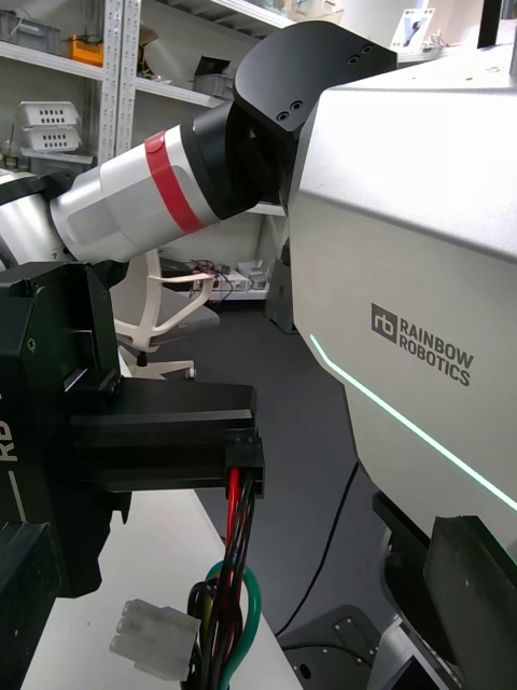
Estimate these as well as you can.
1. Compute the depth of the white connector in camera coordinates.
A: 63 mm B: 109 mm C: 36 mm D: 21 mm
B
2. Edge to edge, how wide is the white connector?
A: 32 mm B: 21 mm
B
